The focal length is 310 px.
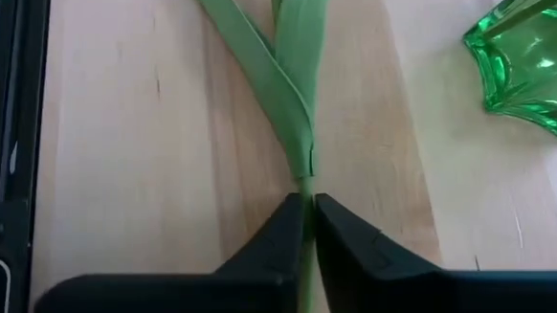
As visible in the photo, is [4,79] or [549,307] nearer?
[549,307]

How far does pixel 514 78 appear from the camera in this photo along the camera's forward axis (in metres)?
0.094

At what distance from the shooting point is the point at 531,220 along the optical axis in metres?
0.096

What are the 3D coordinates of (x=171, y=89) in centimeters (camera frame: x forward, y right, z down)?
(10.4, -3.5, -2.2)

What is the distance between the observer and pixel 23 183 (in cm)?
9.6

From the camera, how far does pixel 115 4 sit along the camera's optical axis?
11.0 cm

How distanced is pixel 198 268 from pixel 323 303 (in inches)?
1.47

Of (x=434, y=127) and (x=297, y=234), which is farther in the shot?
(x=434, y=127)

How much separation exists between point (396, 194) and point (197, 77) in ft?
0.247

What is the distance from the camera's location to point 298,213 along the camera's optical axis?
0.086 m

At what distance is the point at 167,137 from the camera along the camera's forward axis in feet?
0.329

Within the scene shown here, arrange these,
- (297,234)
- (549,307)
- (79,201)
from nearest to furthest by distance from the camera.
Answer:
(549,307)
(297,234)
(79,201)

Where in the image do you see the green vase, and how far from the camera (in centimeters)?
[541,74], 8.9 centimeters

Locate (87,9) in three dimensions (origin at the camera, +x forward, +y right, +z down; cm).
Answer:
(11.0, -6.7, -5.2)

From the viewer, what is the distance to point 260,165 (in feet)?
0.322

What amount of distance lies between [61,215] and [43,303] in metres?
0.073

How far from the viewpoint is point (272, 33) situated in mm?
110

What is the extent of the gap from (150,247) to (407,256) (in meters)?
0.071

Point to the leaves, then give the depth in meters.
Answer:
(298,80), 0.103 meters
